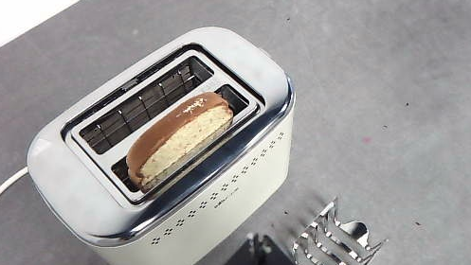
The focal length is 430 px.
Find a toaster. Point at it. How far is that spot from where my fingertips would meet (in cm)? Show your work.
Where the fingertips would meet: pixel (258, 250), depth ≈ 13.3 cm
Toaster: pixel (168, 211), depth ≈ 37.0 cm
Forward = object depth - fingertip depth = 37.0 - 13.3 = 23.7 cm
Right of the fingertips ≈ -7.8 cm
Down from the fingertips ≈ 1.5 cm
Distance = sqrt(forward^2 + right^2 + down^2) = sqrt(23.7^2 + (-7.8)^2 + 1.5^2) = 25.0 cm
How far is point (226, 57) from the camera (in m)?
0.45
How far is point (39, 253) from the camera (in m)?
0.54
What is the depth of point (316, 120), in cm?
62.4
